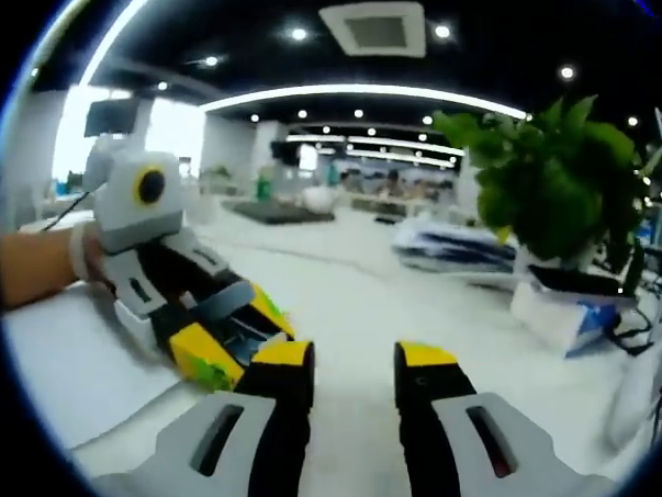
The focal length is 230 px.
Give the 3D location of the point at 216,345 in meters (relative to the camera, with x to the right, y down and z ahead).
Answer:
(-0.060, 0.050, 0.103)

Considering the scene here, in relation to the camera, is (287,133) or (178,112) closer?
(178,112)

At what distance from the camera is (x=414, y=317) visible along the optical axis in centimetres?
20.1

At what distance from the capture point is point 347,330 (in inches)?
7.09

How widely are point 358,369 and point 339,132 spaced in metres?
5.439

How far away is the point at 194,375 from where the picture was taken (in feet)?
0.315

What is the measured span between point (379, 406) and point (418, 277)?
0.745 ft

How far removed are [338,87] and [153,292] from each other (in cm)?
416.4

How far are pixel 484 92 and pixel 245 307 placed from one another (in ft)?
13.383

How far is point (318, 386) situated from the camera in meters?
0.120

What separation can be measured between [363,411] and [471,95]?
4.200m

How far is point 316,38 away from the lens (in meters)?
2.079

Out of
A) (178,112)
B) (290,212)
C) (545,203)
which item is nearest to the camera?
(545,203)

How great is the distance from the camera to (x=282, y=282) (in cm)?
25.8

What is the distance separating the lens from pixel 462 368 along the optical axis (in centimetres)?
13.0

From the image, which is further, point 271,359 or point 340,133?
point 340,133

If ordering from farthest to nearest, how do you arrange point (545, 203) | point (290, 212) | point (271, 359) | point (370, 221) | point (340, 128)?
point (340, 128)
point (370, 221)
point (290, 212)
point (545, 203)
point (271, 359)

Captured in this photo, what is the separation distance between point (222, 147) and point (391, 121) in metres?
3.966

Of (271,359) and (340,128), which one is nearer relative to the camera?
(271,359)

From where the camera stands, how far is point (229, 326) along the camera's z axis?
13.0cm

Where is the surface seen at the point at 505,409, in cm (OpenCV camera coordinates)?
(5.2, 5.2, 4.4)

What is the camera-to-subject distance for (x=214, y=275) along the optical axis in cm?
14.9

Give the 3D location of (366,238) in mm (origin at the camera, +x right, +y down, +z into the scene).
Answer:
(77, -22, 511)
